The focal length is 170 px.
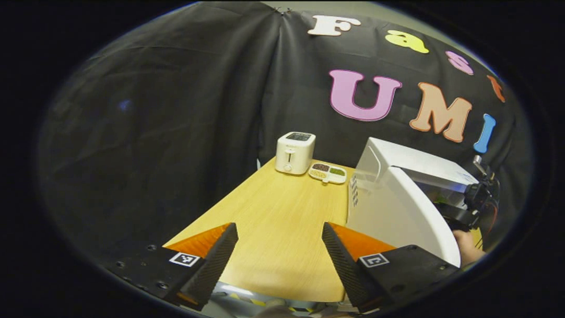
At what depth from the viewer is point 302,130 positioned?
79.1 centimetres

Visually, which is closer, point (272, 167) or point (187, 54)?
point (187, 54)

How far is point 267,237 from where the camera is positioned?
0.355 metres

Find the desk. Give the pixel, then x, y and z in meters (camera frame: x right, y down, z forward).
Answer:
(277, 218), at (-0.014, 0.183, 0.426)

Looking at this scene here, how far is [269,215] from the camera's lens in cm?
43.4

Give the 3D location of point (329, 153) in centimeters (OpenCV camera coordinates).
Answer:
(23.0, -3.2, 78.7)

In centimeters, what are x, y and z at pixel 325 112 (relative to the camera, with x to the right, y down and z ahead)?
(19.6, -24.7, 72.5)

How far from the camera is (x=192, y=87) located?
0.488m

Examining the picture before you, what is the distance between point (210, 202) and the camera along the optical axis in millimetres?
737

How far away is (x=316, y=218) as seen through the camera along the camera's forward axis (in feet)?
1.438

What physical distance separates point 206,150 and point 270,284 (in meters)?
0.588

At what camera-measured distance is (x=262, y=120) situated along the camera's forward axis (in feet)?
2.726

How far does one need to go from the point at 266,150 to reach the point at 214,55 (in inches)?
23.26

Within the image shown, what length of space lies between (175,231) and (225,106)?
67.7 cm

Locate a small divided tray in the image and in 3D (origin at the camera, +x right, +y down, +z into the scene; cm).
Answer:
(329, 172), at (20.3, 6.6, 70.3)

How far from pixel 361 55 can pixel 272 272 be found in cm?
90.9

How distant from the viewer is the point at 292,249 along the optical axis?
0.327m

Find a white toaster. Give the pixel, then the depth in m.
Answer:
[294,152], 0.608 m

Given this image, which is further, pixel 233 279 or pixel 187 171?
pixel 187 171

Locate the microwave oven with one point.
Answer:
(408,182)

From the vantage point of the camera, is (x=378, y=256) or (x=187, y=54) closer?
(x=378, y=256)
